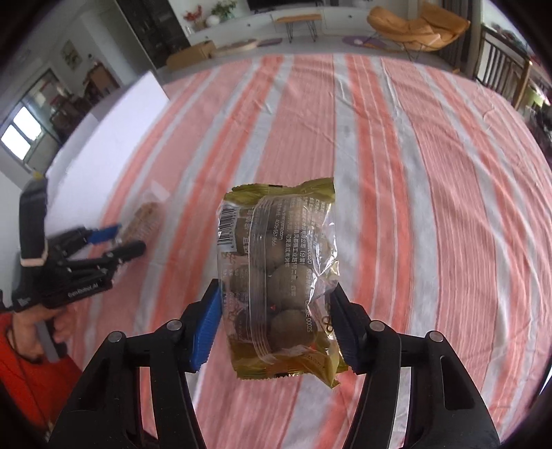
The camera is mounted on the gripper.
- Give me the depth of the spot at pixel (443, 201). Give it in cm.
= 15.5
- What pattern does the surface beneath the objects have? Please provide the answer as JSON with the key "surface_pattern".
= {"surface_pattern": "striped"}
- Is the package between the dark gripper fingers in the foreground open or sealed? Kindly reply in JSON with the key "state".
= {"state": "sealed"}
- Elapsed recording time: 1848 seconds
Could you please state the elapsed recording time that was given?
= 1848 seconds
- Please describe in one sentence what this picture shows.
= A black two-fingered gripper is positioned around a clear plastic package of rounded brownish items, while another black gripper at the left is near a second, blurry object.
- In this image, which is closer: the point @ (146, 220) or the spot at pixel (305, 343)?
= spot at pixel (305, 343)
